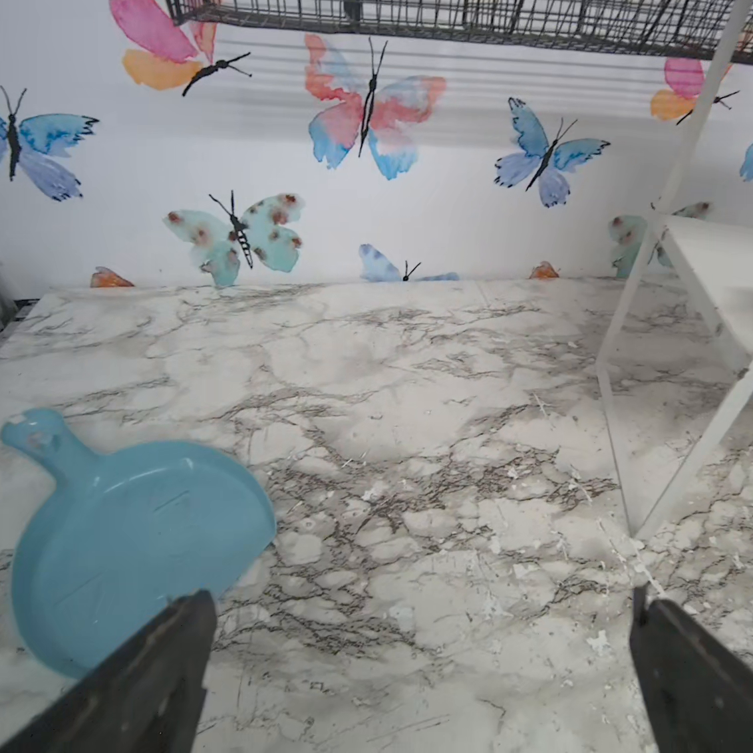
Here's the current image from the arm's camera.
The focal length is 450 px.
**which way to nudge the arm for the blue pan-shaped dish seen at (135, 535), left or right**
Should be left.

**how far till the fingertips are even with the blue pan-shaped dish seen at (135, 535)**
16 cm.

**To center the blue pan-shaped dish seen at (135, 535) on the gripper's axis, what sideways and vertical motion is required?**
Go 19 cm left and 15 cm down.

